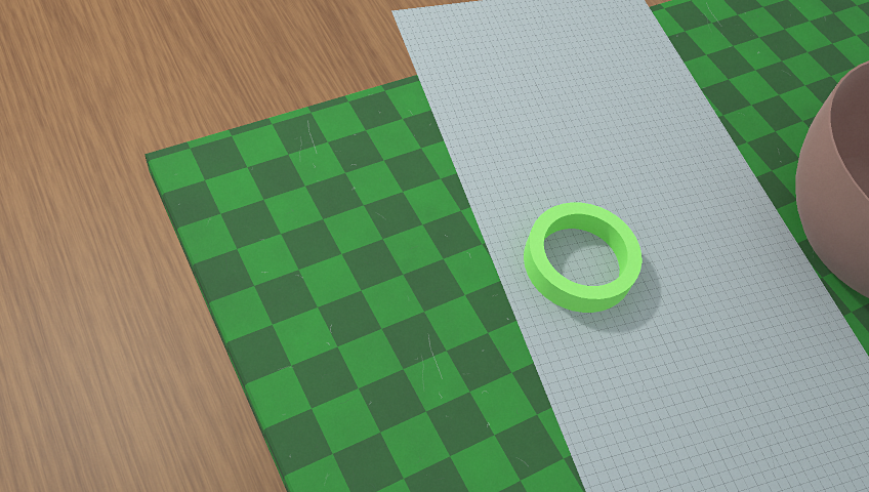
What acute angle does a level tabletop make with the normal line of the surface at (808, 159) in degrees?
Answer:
7
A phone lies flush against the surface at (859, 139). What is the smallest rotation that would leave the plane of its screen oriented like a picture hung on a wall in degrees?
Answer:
30
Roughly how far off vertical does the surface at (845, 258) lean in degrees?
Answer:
17
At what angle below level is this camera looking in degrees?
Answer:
56
